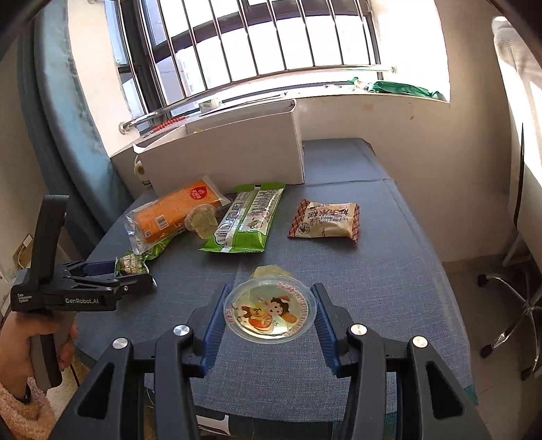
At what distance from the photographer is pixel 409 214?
232 mm

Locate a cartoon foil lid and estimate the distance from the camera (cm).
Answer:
(270, 312), 9.8 cm

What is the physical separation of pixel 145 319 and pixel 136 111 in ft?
3.543

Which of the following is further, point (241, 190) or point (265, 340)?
point (241, 190)

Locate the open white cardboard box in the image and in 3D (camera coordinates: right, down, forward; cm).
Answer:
(223, 157), at (-7.3, -9.8, 32.1)

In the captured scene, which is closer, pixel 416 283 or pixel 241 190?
pixel 416 283

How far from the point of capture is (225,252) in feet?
0.804

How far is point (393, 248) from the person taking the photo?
198mm

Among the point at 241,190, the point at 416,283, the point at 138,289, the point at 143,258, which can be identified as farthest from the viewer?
the point at 241,190

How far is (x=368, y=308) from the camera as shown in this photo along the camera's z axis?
0.155 meters

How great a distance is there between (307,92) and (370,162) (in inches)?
14.86

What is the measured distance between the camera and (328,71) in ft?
2.413

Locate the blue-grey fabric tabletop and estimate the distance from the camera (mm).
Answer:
(394, 272), 176 mm

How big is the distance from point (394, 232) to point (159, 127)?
0.893 meters

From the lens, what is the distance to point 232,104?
671mm

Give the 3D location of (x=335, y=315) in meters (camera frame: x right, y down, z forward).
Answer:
(0.027, 0.040, 0.080)

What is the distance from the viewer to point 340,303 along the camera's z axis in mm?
166

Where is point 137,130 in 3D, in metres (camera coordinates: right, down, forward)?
(-0.665, -0.464, 0.857)

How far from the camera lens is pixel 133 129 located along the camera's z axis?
0.822 m

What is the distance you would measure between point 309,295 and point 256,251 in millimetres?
130
